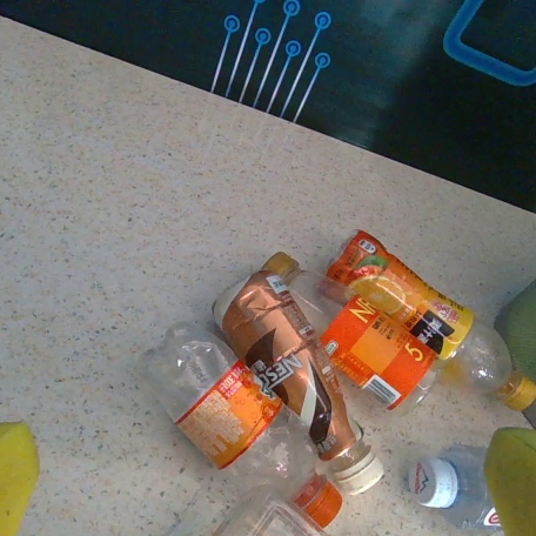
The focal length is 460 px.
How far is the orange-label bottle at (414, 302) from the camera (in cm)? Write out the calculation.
Physical size ~ 12.1 cm
Endpoints: (343, 251), (463, 338)
Size in the image = sqrt((463 - 343)**2 + (338 - 251)**2) = 148 px
Distance = focal length * physical size / size in the image = 460 * 12.1 / 148 = 37.6 cm
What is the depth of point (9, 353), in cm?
30.3
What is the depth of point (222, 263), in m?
0.409
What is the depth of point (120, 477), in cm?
28.1
